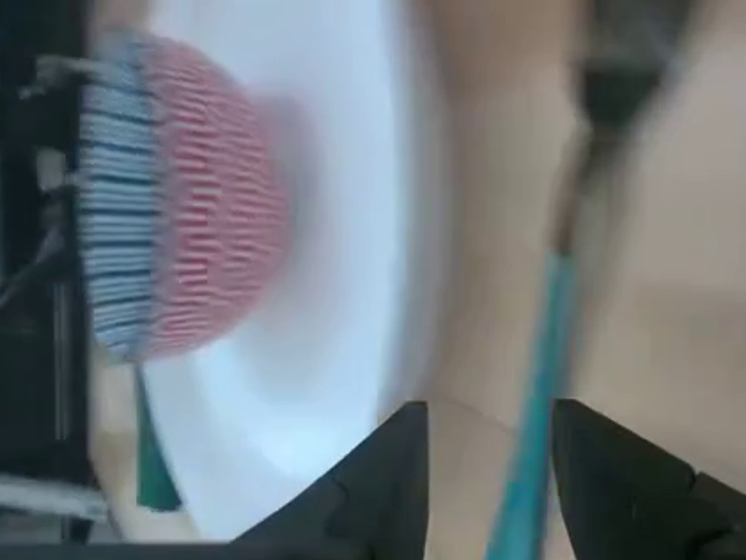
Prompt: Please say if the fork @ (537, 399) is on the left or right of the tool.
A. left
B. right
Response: B

